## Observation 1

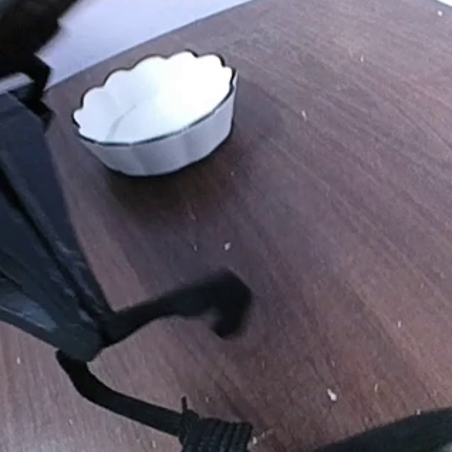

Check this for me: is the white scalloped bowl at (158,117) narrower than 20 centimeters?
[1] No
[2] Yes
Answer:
2
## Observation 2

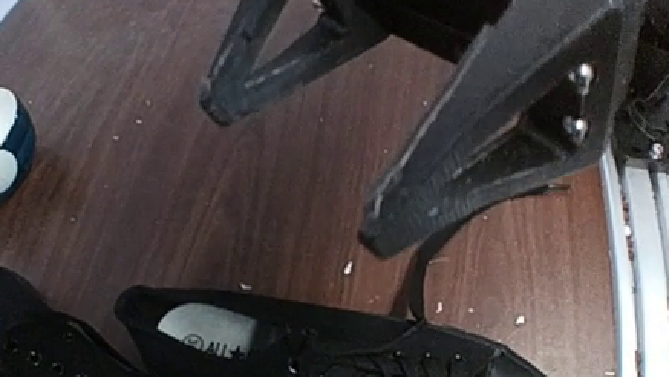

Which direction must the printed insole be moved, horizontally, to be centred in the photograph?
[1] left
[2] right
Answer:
2
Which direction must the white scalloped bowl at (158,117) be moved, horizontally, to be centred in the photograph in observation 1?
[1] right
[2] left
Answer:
1
